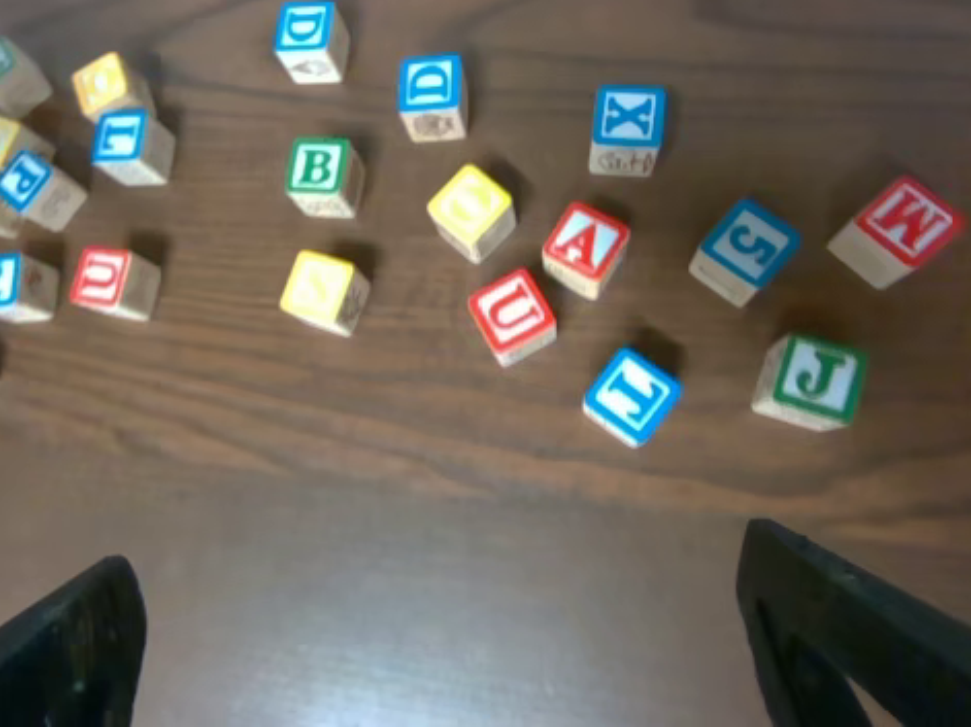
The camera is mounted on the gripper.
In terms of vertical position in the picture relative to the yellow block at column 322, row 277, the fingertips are further down.
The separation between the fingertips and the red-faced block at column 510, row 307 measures 8 inches.
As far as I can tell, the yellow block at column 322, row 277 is 13 inches from the camera.
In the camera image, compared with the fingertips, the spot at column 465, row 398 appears higher.
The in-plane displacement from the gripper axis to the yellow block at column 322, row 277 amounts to 2 inches to the left and 1 inch down.
